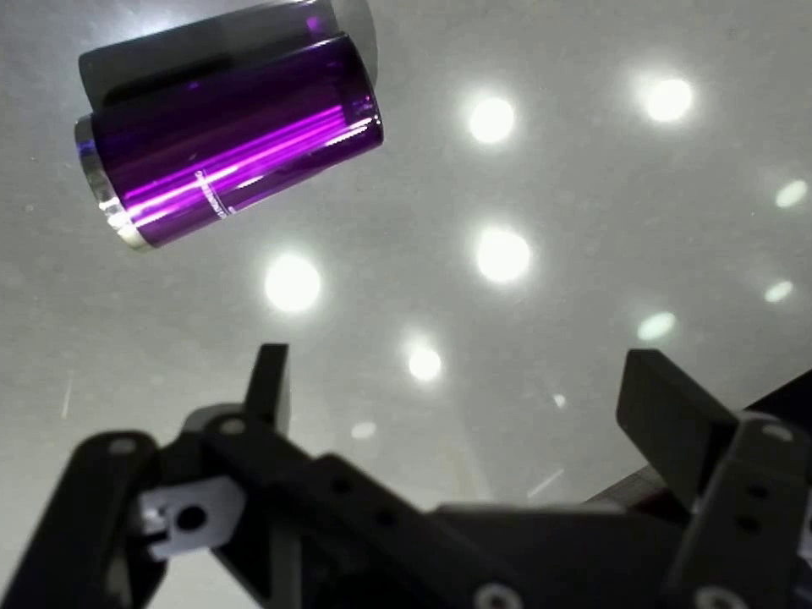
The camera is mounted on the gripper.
length (the purple flask at <226, 144>): 15.6 cm
the purple flask at <226, 144> camera range: 33.2 cm
the purple flask at <226, 144> est. width: 7.2 cm
